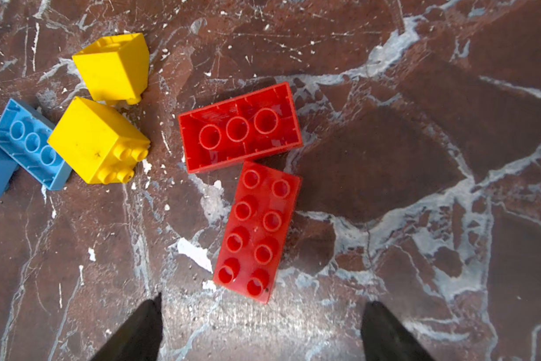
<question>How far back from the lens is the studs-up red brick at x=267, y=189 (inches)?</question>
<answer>Maybe 6 inches.</answer>
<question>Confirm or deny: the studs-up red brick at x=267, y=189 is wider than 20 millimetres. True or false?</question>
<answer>True.</answer>
